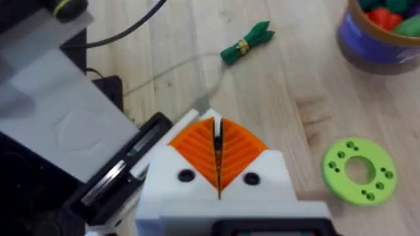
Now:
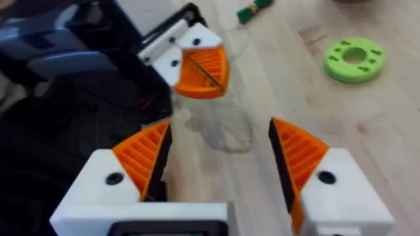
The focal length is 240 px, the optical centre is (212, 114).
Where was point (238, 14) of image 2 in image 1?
[223, 56]
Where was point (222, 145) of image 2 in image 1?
out of view
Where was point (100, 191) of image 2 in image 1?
on the gripper
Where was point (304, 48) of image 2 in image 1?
[300, 130]
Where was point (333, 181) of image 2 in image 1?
on the gripper
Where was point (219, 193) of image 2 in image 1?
out of view
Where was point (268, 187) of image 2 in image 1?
out of view
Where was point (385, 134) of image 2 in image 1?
out of view
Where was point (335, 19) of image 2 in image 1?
[345, 93]
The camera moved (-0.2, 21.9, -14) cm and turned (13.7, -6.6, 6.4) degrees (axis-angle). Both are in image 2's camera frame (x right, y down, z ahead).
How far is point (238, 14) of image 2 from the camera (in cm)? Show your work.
Match in image 1: (223, 56)
Lens distortion: small
Without the rotation = (223, 56) rotated by (-13.7, 6.6, -6.4) degrees = (247, 112)
Disparity in y = 112 - 14 = 98 px
Pixels from centre = 112 - 114 = -2 px
Depth = (focal length * move down - pixels from centre * move ahead) / disparity = (240 * 21.9 - (-2) * (-14)) / 98 = (5256 - 28) / 98 = 5228 / 98 = 53.3 cm
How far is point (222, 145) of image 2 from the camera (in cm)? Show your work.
Match in image 1: out of view, so can't triangulate
Depth by eye ≈ 41.8 cm
